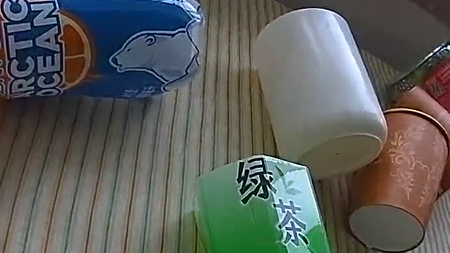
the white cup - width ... 68 millimetres
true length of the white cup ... 112 millimetres
